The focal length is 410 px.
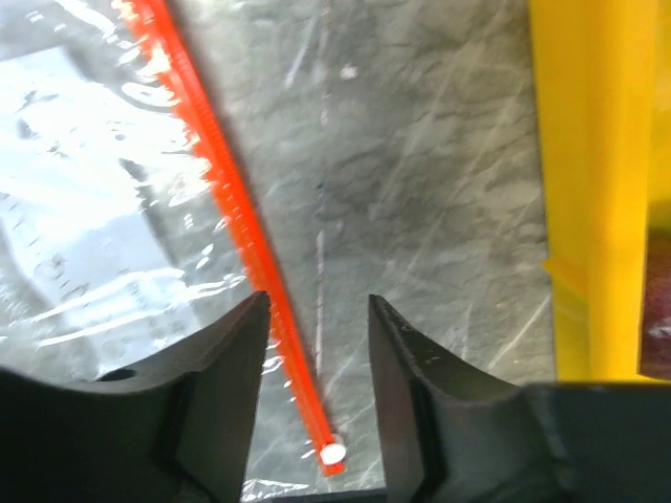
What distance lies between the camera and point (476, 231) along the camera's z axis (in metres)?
0.187

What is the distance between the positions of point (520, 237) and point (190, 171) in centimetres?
14.9

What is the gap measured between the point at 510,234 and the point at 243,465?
14.9 cm

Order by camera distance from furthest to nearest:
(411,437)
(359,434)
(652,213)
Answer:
(359,434) > (652,213) > (411,437)

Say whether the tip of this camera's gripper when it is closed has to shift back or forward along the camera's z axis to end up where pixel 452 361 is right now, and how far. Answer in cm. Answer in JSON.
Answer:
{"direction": "back", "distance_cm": 6.2}

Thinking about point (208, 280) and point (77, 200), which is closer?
point (77, 200)

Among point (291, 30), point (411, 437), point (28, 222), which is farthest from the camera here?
point (28, 222)

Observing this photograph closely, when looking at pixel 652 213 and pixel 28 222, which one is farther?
pixel 652 213

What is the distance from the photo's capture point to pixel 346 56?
0.147m

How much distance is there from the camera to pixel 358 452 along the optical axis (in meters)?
0.253

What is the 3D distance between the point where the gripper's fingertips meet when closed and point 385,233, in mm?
51

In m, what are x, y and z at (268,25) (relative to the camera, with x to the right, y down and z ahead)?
(-0.022, -0.078, 0.139)

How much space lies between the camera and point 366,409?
0.235 metres

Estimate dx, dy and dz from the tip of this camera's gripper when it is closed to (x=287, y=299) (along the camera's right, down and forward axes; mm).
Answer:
(-16, 3, 44)

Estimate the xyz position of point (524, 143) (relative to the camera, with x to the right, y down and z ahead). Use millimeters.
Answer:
(79, -46, 170)

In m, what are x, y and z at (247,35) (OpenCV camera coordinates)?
(-0.030, -0.075, 0.140)

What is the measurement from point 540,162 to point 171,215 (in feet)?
0.515

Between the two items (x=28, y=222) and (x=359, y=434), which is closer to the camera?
(x=28, y=222)

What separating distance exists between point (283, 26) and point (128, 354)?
6.38 inches

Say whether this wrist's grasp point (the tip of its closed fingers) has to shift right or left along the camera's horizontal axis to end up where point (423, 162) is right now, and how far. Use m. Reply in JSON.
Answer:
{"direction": "right", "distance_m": 0.043}

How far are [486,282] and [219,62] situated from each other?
0.153 m

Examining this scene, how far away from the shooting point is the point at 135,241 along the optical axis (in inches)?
6.71

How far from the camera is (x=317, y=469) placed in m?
0.257

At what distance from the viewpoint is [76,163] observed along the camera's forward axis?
0.503 feet

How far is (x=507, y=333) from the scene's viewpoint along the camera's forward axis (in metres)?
0.220

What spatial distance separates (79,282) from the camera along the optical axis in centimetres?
17.6

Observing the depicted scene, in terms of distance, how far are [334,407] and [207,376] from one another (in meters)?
0.168
